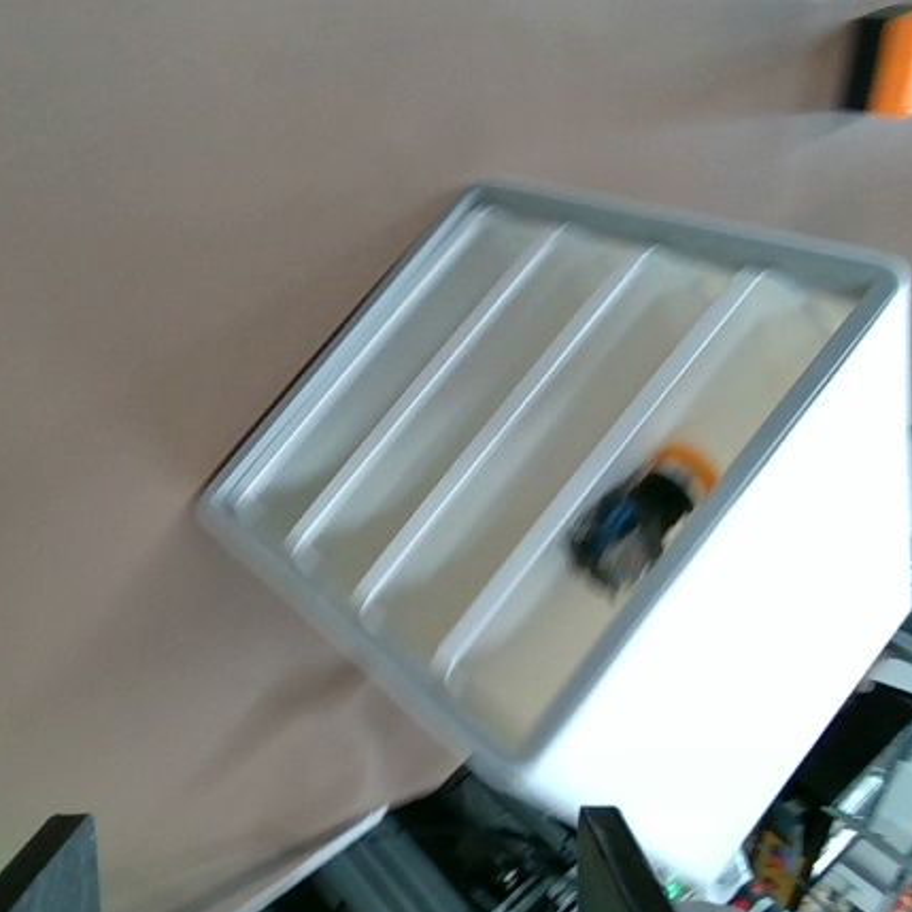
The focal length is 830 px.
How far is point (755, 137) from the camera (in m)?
0.703
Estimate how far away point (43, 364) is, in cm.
43.4
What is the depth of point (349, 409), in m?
0.529
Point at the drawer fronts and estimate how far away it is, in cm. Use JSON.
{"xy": [517, 456], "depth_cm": 43.3}
